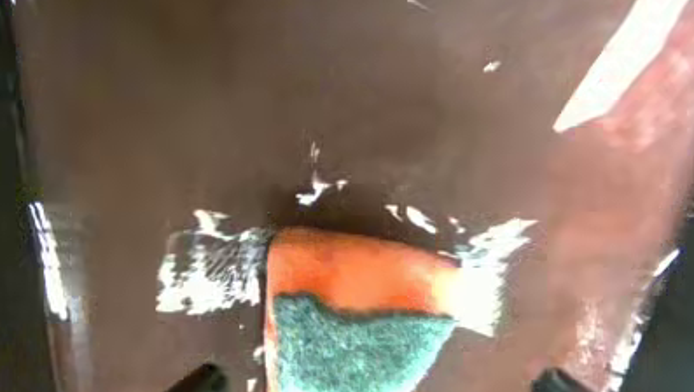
depth to the sponge near <353, 349> = 13.0 centimetres
the sponge near <353, 349>–the surface at <303, 2> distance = 7.9 centimetres
the surface at <182, 333> distance to camera = 16.6 centimetres
the surface at <303, 2> depth value = 12.6 centimetres
farthest of the surface at <228, 312> and the surface at <147, 102> = the surface at <228, 312>
distance camera to the surface at <20, 291> = 14.9 centimetres
